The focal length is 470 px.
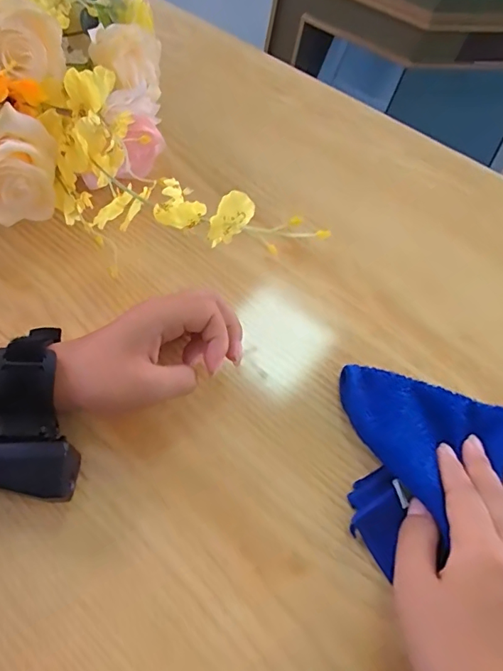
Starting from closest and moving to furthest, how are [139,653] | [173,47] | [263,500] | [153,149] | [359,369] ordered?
[139,653] < [263,500] < [359,369] < [153,149] < [173,47]

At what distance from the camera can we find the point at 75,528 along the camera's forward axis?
0.950 ft

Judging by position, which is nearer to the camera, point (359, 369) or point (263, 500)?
point (263, 500)

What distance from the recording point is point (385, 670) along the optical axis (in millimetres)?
283

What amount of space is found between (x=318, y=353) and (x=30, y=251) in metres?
0.245

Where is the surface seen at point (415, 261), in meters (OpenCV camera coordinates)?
(0.134, -0.066, 0.414)

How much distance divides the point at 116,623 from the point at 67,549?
4.8 cm

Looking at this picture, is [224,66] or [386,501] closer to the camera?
[386,501]

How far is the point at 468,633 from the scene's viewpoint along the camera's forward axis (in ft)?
0.830

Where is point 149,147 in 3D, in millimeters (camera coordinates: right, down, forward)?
(-94, -173, 404)

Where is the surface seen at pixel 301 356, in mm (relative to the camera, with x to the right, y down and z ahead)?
(33, 12, 355)

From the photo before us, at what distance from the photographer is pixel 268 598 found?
0.290 meters

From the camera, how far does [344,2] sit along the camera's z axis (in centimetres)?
81.0

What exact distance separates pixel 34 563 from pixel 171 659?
92 millimetres

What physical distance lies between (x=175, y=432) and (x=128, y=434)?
0.103 feet

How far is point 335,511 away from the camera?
31.5 centimetres

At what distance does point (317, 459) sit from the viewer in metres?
0.328

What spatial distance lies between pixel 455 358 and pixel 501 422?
0.053 metres

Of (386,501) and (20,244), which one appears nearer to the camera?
(386,501)

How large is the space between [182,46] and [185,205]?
14.38 inches

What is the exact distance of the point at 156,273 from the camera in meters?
0.381

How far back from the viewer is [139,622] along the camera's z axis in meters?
0.275

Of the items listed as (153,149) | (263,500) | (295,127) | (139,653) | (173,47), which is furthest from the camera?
(173,47)
